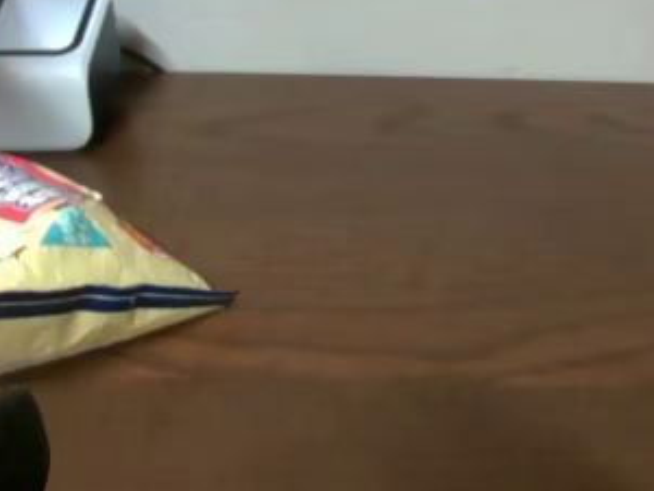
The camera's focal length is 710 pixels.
Q: Tell me the distance between the camera and the spot at (x=114, y=127). Tell me briefly.
A: Looks like 54.2 cm.
Q: Looking at this photo, is the spot at (x=20, y=195) farther from the camera than the spot at (x=177, y=114)? True or false?
A: False
Q: Camera-wise, the spot at (x=16, y=33) or the spot at (x=232, y=92), which is closer? Tell me briefly.
A: It looks like the spot at (x=16, y=33) is nearer.
Q: Work out how far the spot at (x=158, y=16) is from the camera's viewpoint. Tell me briefly.
A: 59.3 cm from the camera.
Q: What's the z-distance of the spot at (x=574, y=101) from the camera? Tell me briefly.
A: It's 55.6 cm away.
